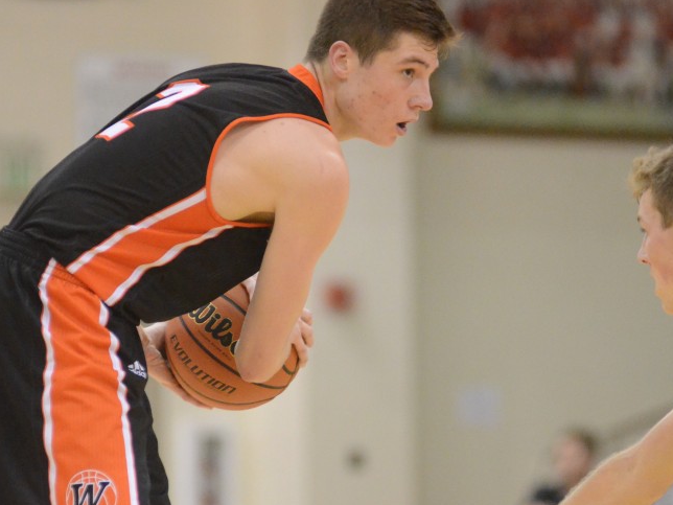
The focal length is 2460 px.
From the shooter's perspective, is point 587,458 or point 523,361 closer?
point 587,458

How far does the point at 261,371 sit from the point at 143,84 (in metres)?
13.8

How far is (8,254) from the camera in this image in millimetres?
5324

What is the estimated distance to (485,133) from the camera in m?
20.5

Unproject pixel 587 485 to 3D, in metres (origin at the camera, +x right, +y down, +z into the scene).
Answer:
(0.67, 0.62, 6.55)

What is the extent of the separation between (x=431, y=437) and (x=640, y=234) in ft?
9.53

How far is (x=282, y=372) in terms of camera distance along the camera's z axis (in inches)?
246

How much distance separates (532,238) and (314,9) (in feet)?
10.4

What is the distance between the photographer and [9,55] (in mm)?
18870

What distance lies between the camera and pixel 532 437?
20.3m

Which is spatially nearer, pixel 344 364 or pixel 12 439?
pixel 12 439

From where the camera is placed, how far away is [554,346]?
67.7ft

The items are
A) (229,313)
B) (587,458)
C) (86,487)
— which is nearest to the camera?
(86,487)

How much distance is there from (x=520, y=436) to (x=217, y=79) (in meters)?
14.9

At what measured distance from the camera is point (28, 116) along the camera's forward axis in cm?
1889

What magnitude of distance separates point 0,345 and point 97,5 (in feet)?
46.7

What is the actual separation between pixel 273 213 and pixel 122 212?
1.19ft

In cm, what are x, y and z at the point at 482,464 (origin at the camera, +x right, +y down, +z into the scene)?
(119, 173, 2009)

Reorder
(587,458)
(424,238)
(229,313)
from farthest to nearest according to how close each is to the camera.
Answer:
(424,238) > (587,458) > (229,313)

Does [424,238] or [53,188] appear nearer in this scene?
[53,188]

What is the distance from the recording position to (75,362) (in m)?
5.13

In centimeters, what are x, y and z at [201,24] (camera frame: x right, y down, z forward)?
(-108, -182, 1964)

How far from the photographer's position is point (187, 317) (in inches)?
251
